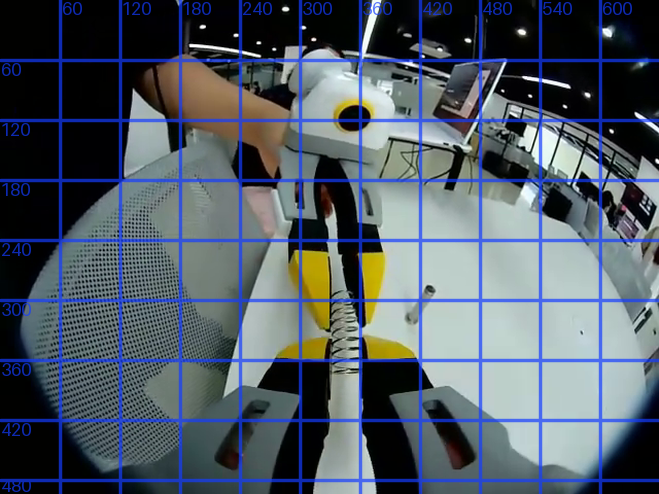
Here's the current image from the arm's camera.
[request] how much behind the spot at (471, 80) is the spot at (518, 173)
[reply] 121 inches
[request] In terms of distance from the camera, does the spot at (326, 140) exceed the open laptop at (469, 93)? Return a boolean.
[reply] false
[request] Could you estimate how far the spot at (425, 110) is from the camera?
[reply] 179 inches
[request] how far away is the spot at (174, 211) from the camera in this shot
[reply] 7 inches
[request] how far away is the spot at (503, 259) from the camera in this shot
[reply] 14 inches
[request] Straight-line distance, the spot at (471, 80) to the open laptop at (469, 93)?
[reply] 2 inches
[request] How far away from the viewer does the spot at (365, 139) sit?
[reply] 6 inches
